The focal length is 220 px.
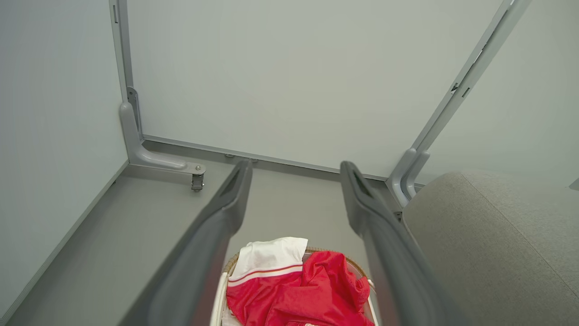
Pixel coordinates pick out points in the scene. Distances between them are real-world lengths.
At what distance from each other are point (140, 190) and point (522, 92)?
1295mm

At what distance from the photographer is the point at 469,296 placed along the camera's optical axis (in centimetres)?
44.7

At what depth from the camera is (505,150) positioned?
34.41 inches

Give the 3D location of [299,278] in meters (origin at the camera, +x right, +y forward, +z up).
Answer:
(0.018, 0.438, -0.247)

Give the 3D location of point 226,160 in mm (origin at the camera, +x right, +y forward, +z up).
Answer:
(-246, 845, -23)

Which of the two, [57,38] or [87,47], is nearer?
[57,38]

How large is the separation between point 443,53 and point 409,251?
788 millimetres

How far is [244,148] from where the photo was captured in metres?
0.786

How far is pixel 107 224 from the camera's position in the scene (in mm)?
543

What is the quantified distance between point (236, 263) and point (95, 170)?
15.15 inches

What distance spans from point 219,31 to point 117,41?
22.9 cm

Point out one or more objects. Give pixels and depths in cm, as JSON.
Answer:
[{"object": "seat", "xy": [488, 244], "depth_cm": 44.1}]

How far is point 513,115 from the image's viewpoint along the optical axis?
2.565 feet

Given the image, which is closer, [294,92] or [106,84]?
[106,84]

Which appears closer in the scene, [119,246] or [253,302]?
[253,302]

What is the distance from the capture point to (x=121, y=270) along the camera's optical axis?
1.544ft

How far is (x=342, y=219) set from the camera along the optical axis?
0.757 meters

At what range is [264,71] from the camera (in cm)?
63.2
